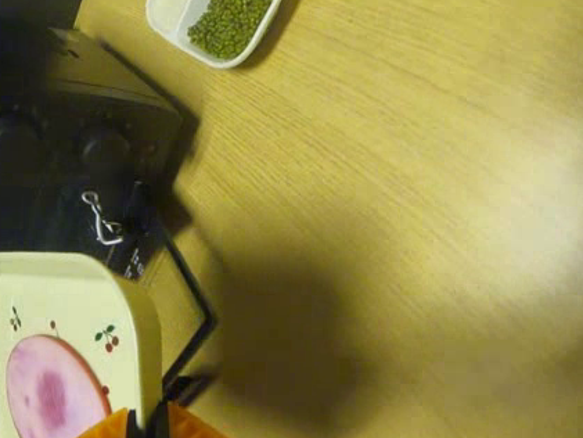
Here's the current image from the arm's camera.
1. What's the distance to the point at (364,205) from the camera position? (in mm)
around 242 mm
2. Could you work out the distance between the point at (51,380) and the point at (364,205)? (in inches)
around 7.3 in
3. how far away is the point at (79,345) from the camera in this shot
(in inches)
around 6.0 in
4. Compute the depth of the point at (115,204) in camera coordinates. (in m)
around 0.308 m
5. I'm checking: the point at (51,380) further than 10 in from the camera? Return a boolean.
false
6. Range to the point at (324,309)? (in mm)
around 259 mm
